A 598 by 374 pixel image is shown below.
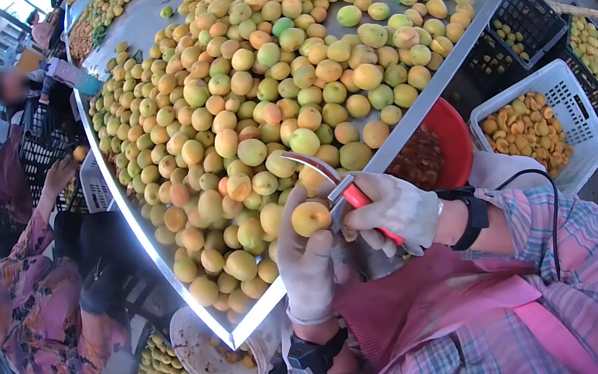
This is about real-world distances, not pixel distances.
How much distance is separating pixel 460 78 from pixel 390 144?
0.684 meters

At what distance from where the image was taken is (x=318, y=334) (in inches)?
10.73

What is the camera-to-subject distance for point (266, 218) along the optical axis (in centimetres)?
37.0

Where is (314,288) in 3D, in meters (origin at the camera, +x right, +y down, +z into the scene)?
(0.014, 0.110, 0.262)

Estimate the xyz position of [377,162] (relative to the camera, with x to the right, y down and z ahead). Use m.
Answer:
(0.111, -0.035, 0.349)

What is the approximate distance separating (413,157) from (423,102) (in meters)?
0.331

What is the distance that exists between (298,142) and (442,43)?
0.322 m

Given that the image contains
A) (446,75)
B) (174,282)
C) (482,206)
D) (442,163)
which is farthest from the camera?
(442,163)

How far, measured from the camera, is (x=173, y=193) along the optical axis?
438 mm

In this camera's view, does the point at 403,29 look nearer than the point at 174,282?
Yes

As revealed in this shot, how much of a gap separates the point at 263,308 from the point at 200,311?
0.442 feet

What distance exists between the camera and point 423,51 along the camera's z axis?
339 millimetres

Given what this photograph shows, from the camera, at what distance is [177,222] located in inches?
17.93

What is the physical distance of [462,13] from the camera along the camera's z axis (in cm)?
35.4

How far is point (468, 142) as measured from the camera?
49.6 centimetres

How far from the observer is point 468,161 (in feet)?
1.649

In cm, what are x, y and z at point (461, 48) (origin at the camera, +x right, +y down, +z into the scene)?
(28.3, -25.0, 33.6)

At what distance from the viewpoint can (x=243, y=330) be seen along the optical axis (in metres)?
0.377

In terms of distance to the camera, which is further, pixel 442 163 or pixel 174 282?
pixel 442 163

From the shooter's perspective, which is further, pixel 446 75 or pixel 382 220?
pixel 446 75

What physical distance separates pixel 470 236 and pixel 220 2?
2.007 feet

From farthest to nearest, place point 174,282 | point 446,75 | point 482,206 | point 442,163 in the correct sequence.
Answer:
point 442,163 > point 174,282 > point 446,75 > point 482,206

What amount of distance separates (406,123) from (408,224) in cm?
18.6
